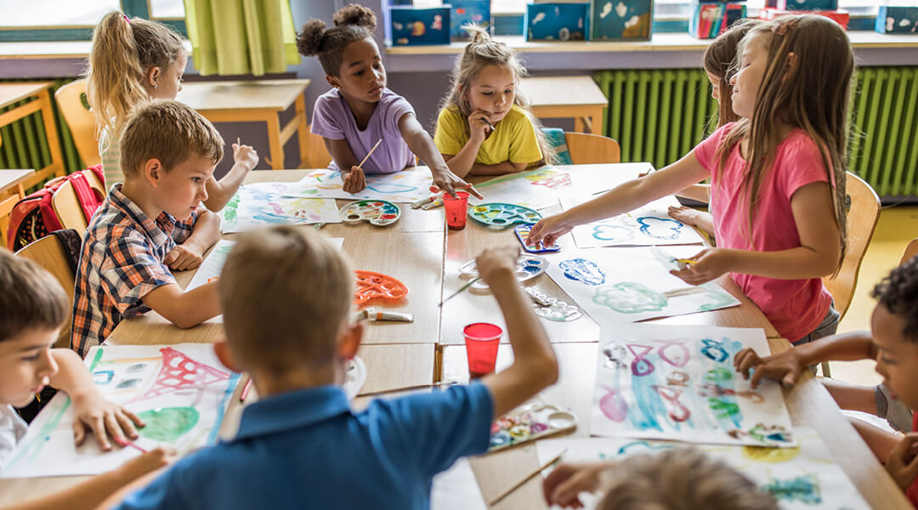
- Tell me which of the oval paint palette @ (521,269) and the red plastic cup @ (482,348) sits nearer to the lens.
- The red plastic cup
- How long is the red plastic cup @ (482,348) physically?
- 9 centimetres
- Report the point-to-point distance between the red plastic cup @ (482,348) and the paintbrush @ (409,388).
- 14 centimetres
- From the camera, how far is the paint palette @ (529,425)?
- 161 centimetres
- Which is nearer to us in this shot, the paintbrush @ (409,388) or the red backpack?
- The paintbrush
